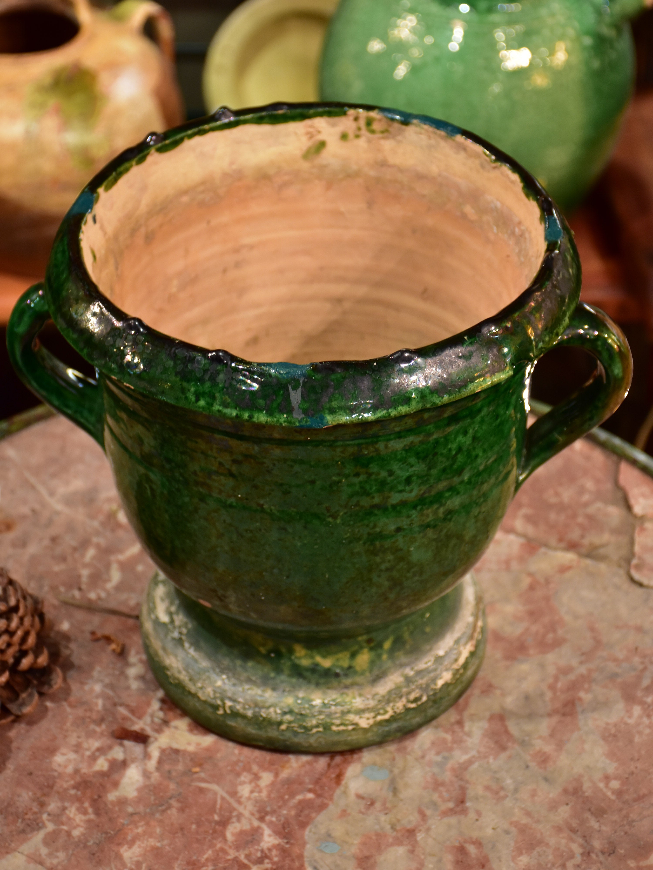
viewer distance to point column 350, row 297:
72.3 centimeters
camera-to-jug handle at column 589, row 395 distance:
63.0 centimeters
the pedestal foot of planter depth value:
65.4 centimeters
